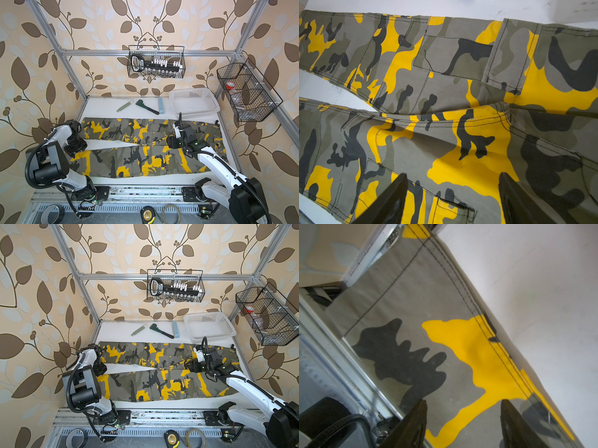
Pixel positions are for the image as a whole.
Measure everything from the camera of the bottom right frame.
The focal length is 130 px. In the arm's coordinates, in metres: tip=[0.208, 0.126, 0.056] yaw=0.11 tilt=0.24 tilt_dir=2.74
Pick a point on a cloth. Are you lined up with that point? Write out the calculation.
Cloth: pixel (411, 301)
Going straight down, the gripper lands at: (471, 368)
Offset right in the picture ≈ -0.063 m
Offset up in the picture ≈ 0.067 m
Picture right, in the arm's axes = (cos(yaw), sin(yaw)) = (cos(0.11), sin(0.11)) = (0.994, 0.110)
Picture up, in the arm's axes = (-sin(yaw), cos(yaw)) = (-0.110, 0.994)
Move = offset right × picture right + offset up × picture up = -0.063 × (0.994, 0.110) + 0.067 × (-0.110, 0.994) = (-0.070, 0.060) m
New position = tip + move = (0.208, 0.126) + (-0.070, 0.060) = (0.138, 0.186) m
Distance to move = √((-0.070)² + 0.060²) = 0.092 m
Lined up (within 0.02 m)? 0.092 ≥ 0.02, so no
